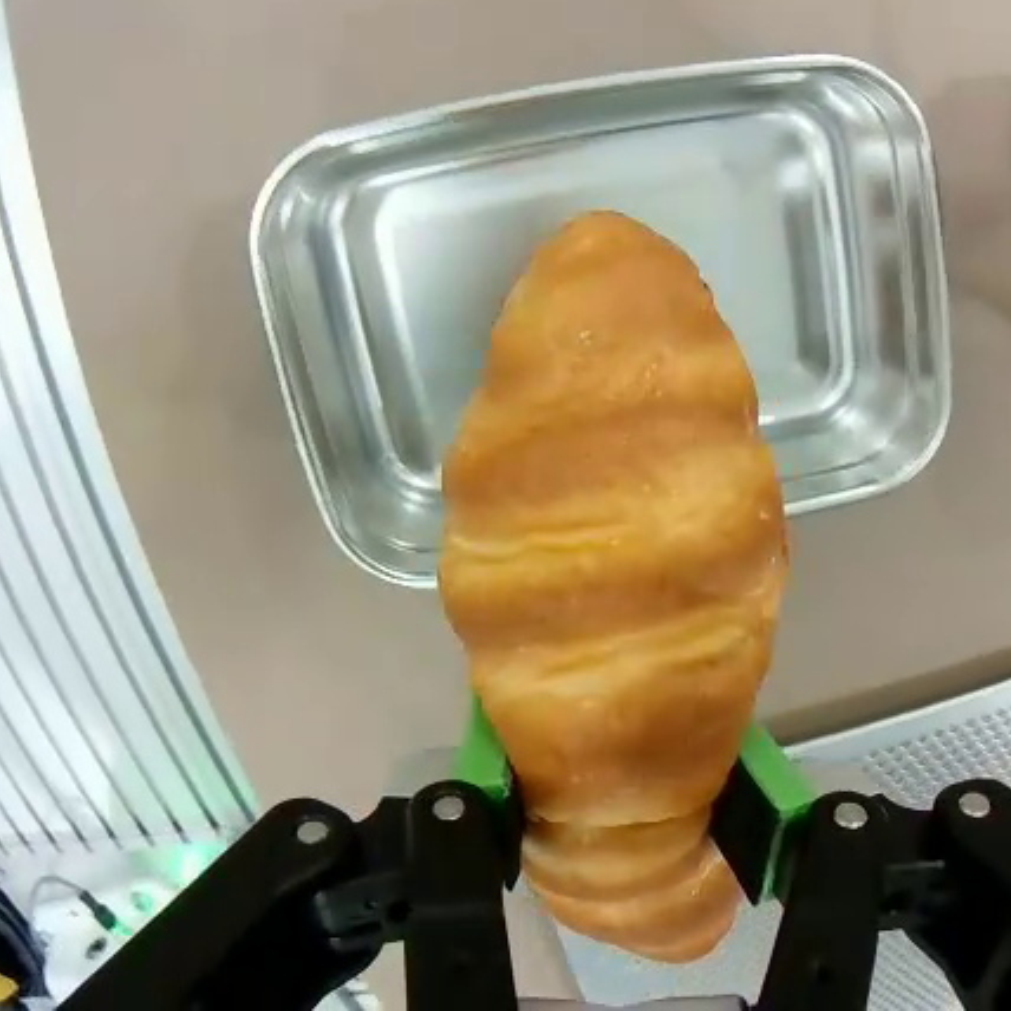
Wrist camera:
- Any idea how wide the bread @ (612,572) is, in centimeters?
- I'd put it at 4.7 centimeters.
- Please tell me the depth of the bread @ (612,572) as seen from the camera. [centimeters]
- Its depth is about 10.9 centimeters.
